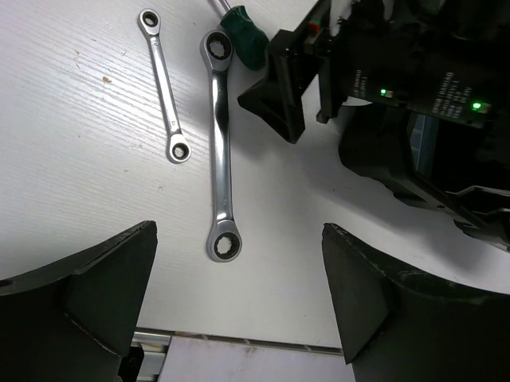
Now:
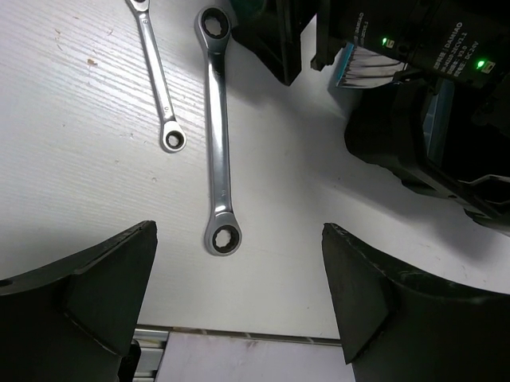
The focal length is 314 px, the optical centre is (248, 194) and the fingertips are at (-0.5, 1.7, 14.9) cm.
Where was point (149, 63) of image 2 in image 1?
[158, 81]
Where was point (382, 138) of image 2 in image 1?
[374, 152]
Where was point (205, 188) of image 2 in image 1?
[207, 197]
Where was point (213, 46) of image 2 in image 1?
[217, 66]
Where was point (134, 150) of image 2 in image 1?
[142, 161]
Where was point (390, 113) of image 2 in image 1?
[380, 128]
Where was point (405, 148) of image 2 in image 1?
[394, 160]
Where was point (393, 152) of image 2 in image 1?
[383, 164]
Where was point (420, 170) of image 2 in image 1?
[409, 181]
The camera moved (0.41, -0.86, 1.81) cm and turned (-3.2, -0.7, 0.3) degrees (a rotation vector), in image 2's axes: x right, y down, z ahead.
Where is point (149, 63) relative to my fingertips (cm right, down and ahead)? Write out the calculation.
Match in image 1: (158, 81)
Lens distortion: small
Without the rotation = (158, 81) rotated by (3.2, 0.7, -0.3) degrees = (160, 62)
Disparity in x = 160 - 149 = 11 px
Pixels from centre = 160 - 248 = -88 px
Depth = (focal length · move right - pixels from centre · move ahead) / disparity = (314 · 0.41 - (-88) · 1.81) / 11 = (128.74 - (-159.28)) / 11 = 288.02 / 11 = 26.2 cm
Right of the camera ≈ -8.4 cm
Down from the camera ≈ -11.0 cm
From the fingertips = (right, down, depth) - fingertips = (-8.4, -11.0, 26.2) - (-0.5, 1.7, 14.9) = (-7.9, -12.7, 11.3) cm
Between the fingers? no
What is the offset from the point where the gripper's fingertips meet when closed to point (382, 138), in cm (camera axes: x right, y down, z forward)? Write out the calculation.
Match in image 1: (374, 152)
Lens distortion: small
Without the rotation = (374, 152) rotated by (3.2, 0.7, -0.3) degrees = (379, 133)
Disparity in y = 133 - 138 = -5 px, too small to triangulate
Estimated depth ≈ 31.7 cm
Right of the camera = (x - centre x) · depth / focal length = (382 - 248) · 31.7 / 314 = 13.5 cm
Down from the camera = (y - centre y) · depth / focal length = (138 - 194) · 31.7 / 314 = -5.7 cm
From the fingertips = (right, down, depth) - fingertips = (13.5, -5.7, 31.7) - (-0.5, 1.7, 14.9) = (14.0, -7.4, 16.8) cm
Between the fingers? no
